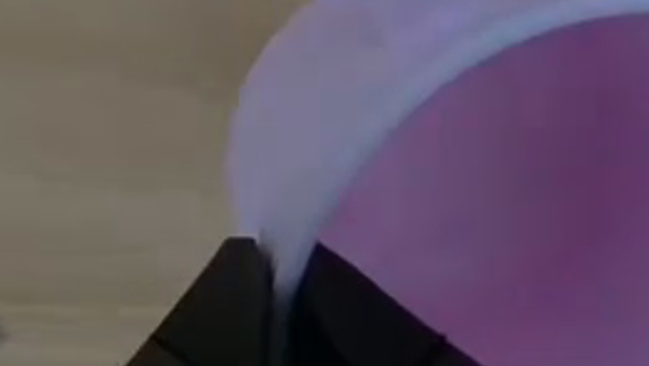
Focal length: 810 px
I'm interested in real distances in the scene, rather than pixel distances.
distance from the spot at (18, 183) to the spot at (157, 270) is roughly 5 cm
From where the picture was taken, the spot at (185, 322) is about 8 cm away.
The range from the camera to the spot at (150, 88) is 23 cm.
